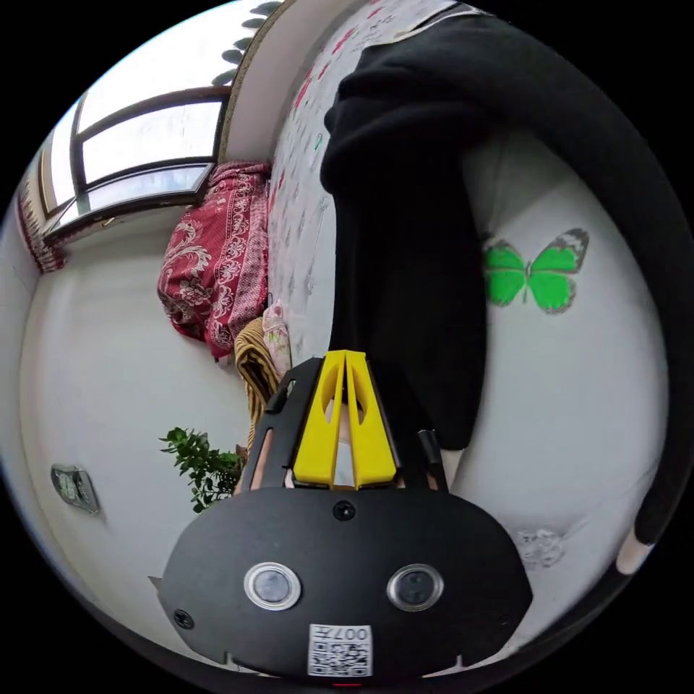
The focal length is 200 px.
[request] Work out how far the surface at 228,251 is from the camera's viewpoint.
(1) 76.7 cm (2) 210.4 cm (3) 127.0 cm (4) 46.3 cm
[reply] (1) 76.7 cm
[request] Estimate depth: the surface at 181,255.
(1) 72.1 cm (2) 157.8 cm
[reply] (1) 72.1 cm
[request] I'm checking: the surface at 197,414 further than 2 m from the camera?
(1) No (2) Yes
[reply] (1) No
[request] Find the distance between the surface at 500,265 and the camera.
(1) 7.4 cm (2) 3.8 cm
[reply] (1) 7.4 cm
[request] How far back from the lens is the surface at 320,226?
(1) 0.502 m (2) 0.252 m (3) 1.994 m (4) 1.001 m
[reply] (2) 0.252 m
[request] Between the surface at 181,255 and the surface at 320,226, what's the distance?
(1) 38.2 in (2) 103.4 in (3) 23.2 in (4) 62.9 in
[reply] (1) 38.2 in
